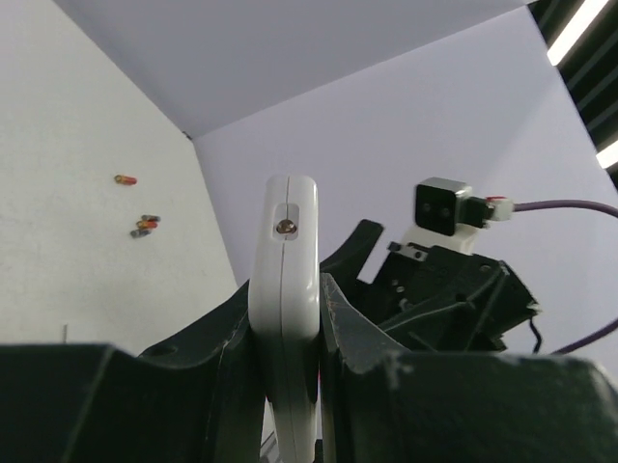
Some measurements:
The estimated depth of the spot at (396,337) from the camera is 9 inches.
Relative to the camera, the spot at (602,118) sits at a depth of 88 inches.
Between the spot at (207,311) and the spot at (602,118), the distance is 104 inches.
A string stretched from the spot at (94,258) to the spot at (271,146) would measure 25 inches.
